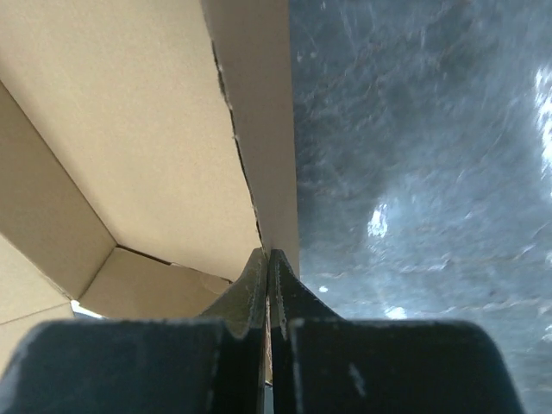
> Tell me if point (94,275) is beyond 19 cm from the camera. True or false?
True
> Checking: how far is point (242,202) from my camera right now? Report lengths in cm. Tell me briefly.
In camera coordinates, point (242,202) has a depth of 20 cm.
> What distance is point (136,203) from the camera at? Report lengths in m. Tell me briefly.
From the lens, point (136,203) is about 0.25 m away.
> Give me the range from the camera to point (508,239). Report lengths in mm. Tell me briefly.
The depth of point (508,239) is 209 mm.
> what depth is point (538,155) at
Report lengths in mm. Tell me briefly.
The distance from the camera to point (538,155) is 184 mm.
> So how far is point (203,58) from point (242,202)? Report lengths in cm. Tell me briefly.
The Euclidean distance from point (203,58) to point (242,202) measures 8 cm.
